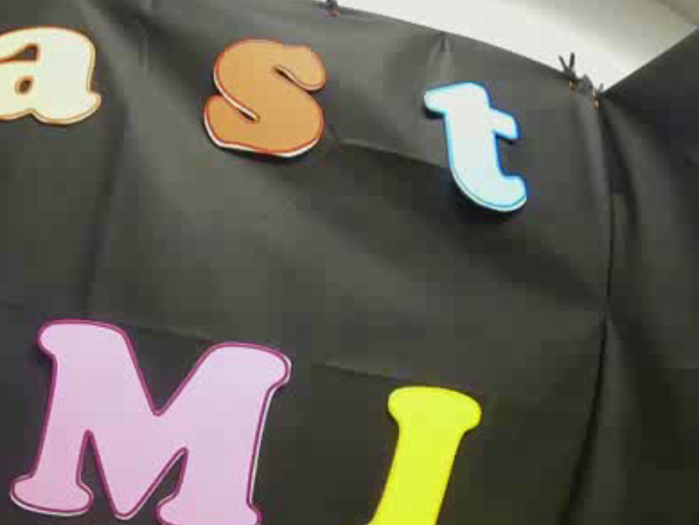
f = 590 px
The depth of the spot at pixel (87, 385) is 72.8 cm.
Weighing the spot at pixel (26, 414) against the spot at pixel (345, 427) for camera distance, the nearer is the spot at pixel (26, 414).
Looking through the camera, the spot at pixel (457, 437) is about 87.9 cm away.
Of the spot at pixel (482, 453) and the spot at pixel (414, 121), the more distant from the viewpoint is the spot at pixel (414, 121).
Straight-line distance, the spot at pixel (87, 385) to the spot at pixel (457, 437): 56.7 cm.
